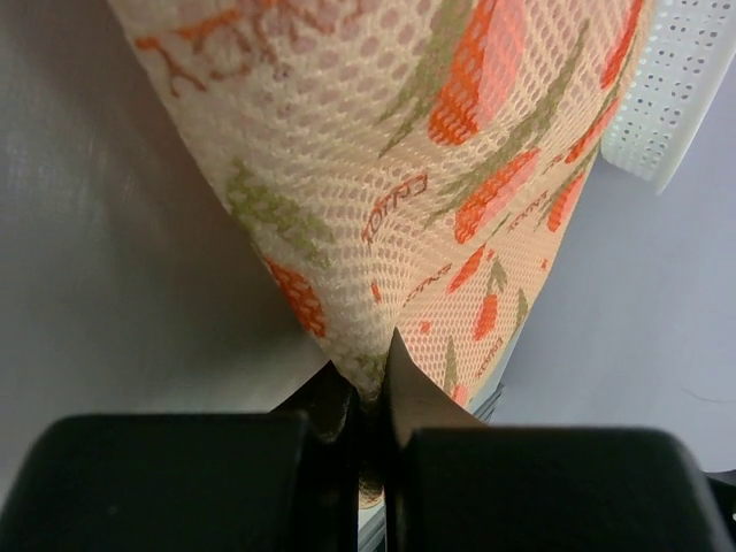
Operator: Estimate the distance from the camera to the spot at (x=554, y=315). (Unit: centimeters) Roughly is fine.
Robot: 68 cm.
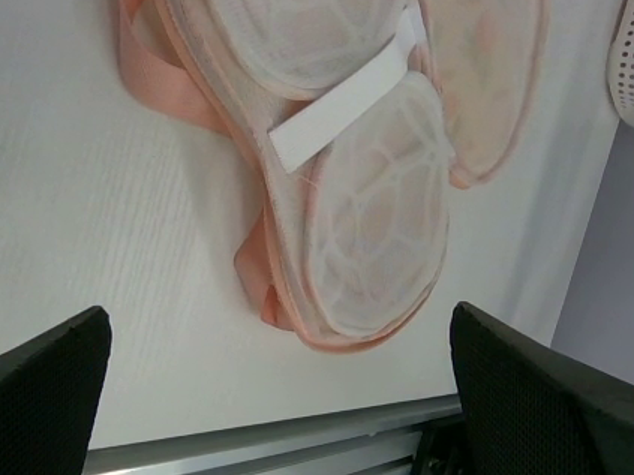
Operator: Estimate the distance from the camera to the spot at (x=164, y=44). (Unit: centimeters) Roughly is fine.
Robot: 22 cm.
